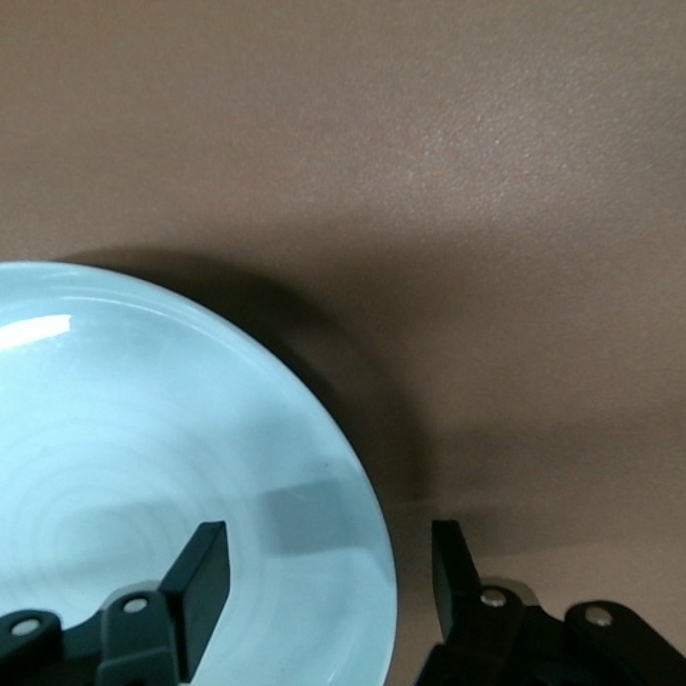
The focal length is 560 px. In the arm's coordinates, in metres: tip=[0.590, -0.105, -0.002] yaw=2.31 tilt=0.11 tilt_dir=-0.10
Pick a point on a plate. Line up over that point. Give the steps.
Plate: pixel (90, 415)
Spot straight below the gripper: (328, 546)
Offset right in the picture ~ -0.069 m
Offset up in the picture ~ 0.040 m
Picture right, in the arm's axes = (cos(yaw), sin(yaw)) = (cos(2.31), sin(2.31)) = (-0.674, 0.739)
Picture up, in the arm's axes = (-sin(yaw), cos(yaw)) = (-0.739, -0.674)
Move = offset right * picture right + offset up * picture up = -0.069 * (-0.674, 0.739) + 0.040 * (-0.739, -0.674) = (0.017, -0.078) m
Target = tip + move = (0.590, -0.105) + (0.017, -0.078) = (0.607, -0.183) m
Distance to move = sqrt(0.017**2 + (-0.078)**2) = 0.080 m
Lined up before moving (within 0.02 m)? 0.080 >= 0.02, so no
